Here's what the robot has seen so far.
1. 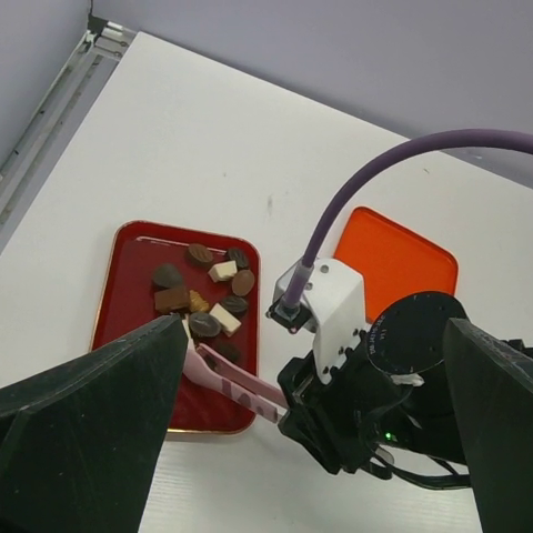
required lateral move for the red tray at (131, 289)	left
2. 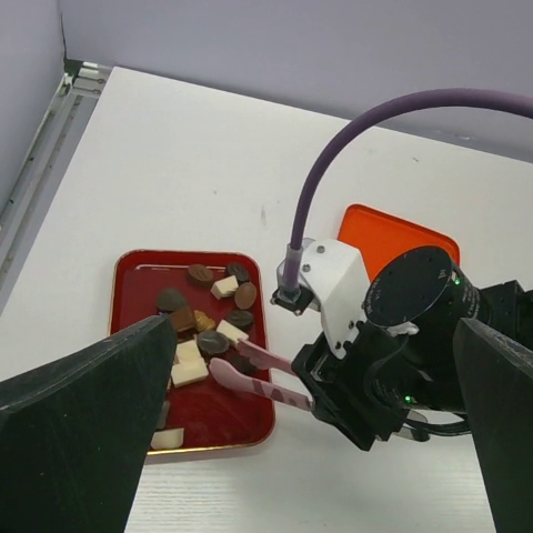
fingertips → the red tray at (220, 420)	390 mm
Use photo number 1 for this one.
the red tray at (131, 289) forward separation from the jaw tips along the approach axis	232 mm
